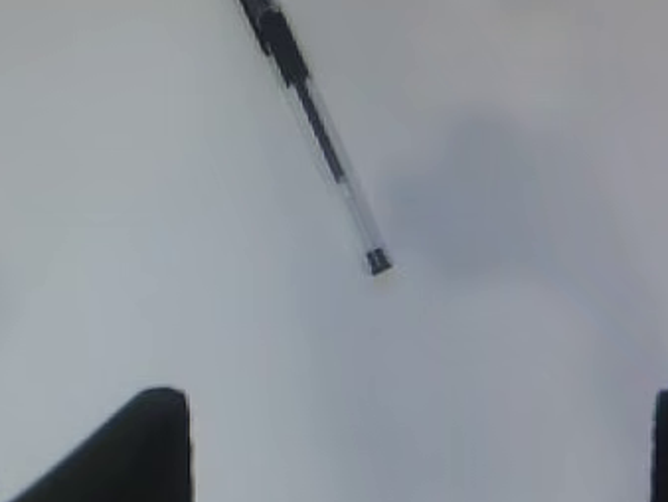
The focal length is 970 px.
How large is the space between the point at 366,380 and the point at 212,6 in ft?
0.528

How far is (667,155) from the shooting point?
0.396 meters

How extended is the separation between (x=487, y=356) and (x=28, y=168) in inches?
7.35

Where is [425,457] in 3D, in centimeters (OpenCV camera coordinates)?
(3.4, 7.6, 36.4)

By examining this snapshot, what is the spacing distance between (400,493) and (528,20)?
19.9cm

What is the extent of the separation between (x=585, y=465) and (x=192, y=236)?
0.566ft

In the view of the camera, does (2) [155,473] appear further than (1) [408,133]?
No

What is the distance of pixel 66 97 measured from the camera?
1.246ft

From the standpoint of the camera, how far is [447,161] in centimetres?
38.7

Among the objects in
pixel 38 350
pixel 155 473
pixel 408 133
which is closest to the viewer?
pixel 155 473

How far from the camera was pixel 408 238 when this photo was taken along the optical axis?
0.380 meters

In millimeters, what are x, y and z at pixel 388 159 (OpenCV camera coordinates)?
(22, -37, 385)

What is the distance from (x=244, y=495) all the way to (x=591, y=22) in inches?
9.35

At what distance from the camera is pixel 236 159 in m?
0.380

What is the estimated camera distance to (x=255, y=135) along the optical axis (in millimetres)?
383

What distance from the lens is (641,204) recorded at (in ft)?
1.282

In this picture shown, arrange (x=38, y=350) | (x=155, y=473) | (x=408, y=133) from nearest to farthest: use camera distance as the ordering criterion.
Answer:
1. (x=155, y=473)
2. (x=38, y=350)
3. (x=408, y=133)

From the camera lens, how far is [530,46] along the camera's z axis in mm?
400

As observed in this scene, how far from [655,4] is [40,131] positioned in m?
0.259

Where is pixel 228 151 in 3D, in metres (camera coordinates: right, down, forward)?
(-0.041, -0.039, 0.381)

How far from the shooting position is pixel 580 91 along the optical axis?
398 mm

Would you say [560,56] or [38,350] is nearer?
[38,350]

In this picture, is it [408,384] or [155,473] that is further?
[408,384]
